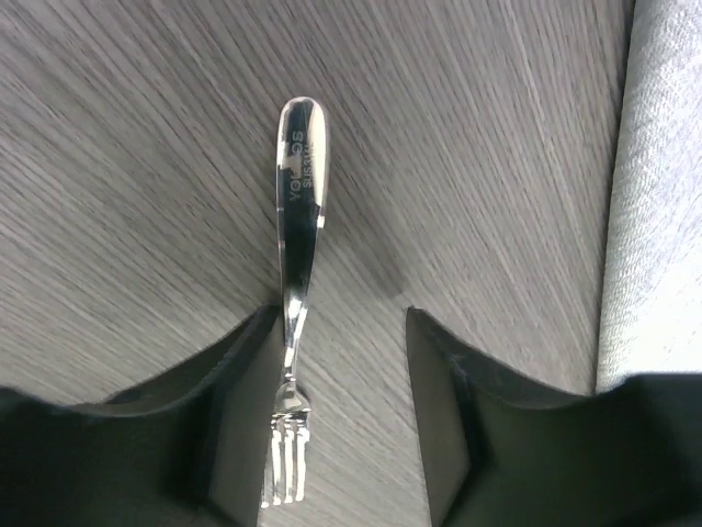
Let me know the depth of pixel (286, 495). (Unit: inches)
~8.2 inches
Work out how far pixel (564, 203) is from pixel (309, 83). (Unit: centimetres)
~10.1 centimetres
